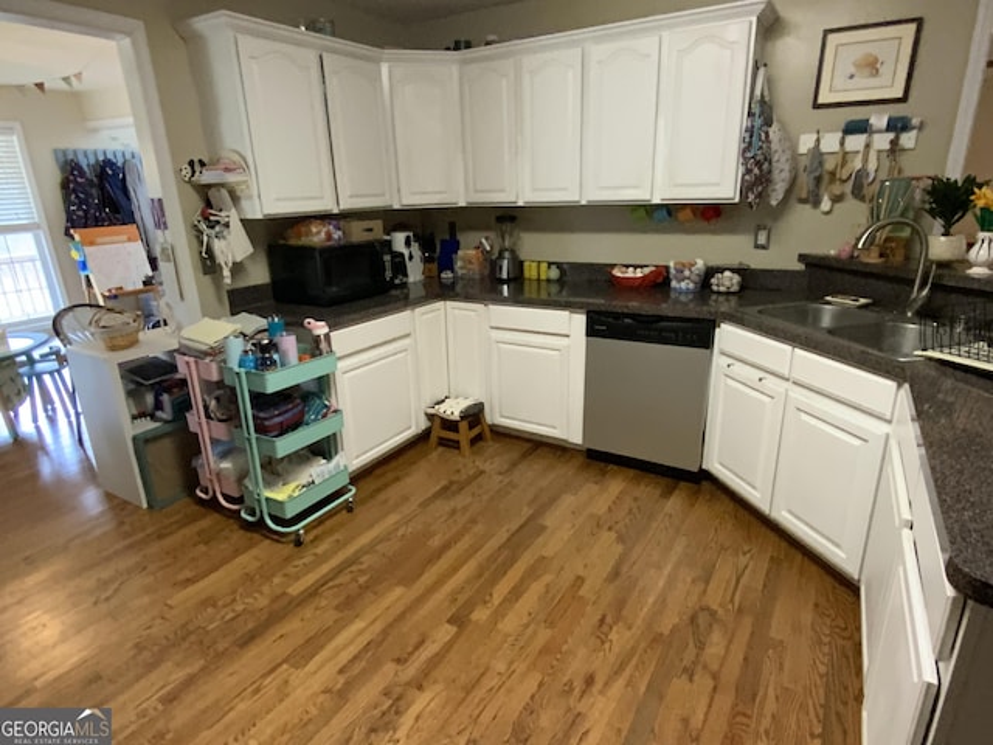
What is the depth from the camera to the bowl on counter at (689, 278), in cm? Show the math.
Edge pixels: (668, 271), (706, 271)
Physical size parallel to the image plane ≈ 20.3 cm
Size in the image = 706 - 668 = 38 px
Focal length ≈ 550 px
Distance = focal length · physical size / size in the image = 550 · 20.3 / 38 = 293.8 cm
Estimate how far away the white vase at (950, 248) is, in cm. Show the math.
Edge pixels: (928, 248), (967, 248)
Physical size parallel to the image plane ≈ 15.1 cm
Size in the image = 967 - 928 = 39 px
Distance = focal length · physical size / size in the image = 550 · 15.1 / 39 = 212.9 cm
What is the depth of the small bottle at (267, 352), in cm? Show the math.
Edge pixels: (266, 338), (266, 371)
Physical size parallel to the image plane ≈ 13.4 cm
Size in the image = 371 - 338 = 33 px
Distance = focal length · physical size / size in the image = 550 · 13.4 / 33 = 223.3 cm
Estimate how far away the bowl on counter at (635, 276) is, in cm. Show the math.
Edge pixels: (610, 276), (666, 277)
Physical size parallel to the image plane ≈ 31.5 cm
Size in the image = √((666 - 610)² + (277 - 276)²) = 56 px
Distance = focal length · physical size / size in the image = 550 · 31.5 / 56 = 309.4 cm
